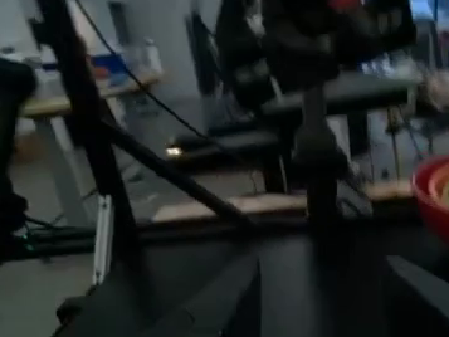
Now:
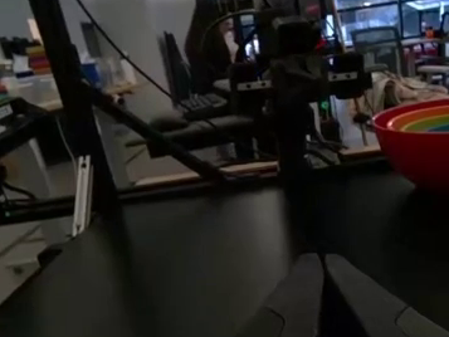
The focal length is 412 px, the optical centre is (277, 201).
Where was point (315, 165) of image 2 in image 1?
[346, 215]
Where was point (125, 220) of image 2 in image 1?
[147, 266]
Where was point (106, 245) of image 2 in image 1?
[126, 305]
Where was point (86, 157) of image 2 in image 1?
[106, 197]
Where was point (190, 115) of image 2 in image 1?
[214, 129]
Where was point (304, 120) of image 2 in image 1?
[338, 166]
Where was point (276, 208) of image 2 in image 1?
[304, 268]
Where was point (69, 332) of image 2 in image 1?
out of view
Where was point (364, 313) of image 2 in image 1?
on the gripper
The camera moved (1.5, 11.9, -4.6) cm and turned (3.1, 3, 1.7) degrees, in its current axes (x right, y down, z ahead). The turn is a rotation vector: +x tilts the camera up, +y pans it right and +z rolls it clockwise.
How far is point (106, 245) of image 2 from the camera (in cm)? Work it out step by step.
Match in image 1: (126, 305)
Lens distortion: small
Corrected for the turn = (126, 305) rotated by (-3.1, -3, -1.7) degrees = (102, 336)
Disparity in y = 336 - 245 = 91 px
Pixels from centre = 336 - 201 = 135 px
Depth = (focal length × move down - pixels from centre × move ahead) / disparity = (412 × 11.9 - 135 × (-4.6)) / 91 = (4902.8 - (-621)) / 91 = 5523.8 / 91 = 60.7 cm
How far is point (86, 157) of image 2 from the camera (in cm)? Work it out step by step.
Match in image 1: (106, 197)
Lens distortion: small
Corrected for the turn = (106, 197) rotated by (-3.1, -3, -1.7) degrees = (80, 225)
Disparity in y = 225 - 157 = 68 px
Pixels from centre = 225 - 201 = 24 px
Depth = (focal length × move down - pixels from centre × move ahead) / disparity = (412 × 11.9 - 24 × (-4.6)) / 68 = (4902.8 - (-110.4)) / 68 = 5013.2 / 68 = 73.7 cm
